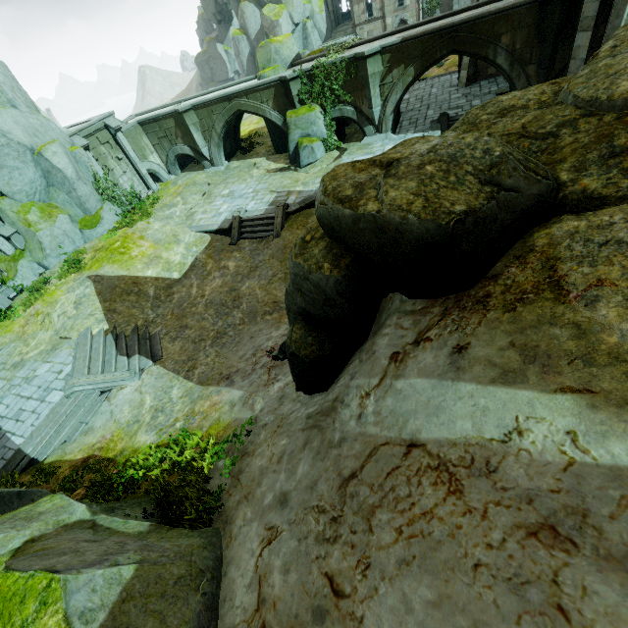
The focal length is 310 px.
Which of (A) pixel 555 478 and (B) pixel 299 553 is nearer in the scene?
(A) pixel 555 478

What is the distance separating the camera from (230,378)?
11.2 meters

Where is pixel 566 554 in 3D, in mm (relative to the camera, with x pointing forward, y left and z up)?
(2180, -1754, -1672)

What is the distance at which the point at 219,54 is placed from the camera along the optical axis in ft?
203

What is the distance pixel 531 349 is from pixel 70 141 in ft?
91.2

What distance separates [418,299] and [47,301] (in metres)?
21.0

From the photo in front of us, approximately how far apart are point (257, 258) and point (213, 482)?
12.5m

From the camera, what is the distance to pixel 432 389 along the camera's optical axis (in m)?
3.65

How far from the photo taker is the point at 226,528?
5.32 m

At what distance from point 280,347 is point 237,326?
475 centimetres

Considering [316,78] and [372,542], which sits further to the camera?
[316,78]

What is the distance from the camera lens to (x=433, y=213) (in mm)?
3562

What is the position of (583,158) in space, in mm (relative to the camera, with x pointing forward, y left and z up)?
(4055, -3478, 2008)

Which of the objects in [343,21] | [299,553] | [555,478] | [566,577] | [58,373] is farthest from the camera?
[343,21]

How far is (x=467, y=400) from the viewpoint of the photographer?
329 cm

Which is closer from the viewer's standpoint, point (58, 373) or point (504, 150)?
point (504, 150)

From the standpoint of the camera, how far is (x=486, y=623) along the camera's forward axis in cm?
226

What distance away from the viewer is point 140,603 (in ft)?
12.2

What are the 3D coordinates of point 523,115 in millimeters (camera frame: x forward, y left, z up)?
(5156, -3440, 3263)

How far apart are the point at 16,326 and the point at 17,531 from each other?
17.7 m

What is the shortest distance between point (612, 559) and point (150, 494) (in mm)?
8962

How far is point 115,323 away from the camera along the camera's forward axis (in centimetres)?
1568

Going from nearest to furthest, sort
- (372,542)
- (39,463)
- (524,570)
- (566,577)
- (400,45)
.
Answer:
(566,577)
(524,570)
(372,542)
(39,463)
(400,45)
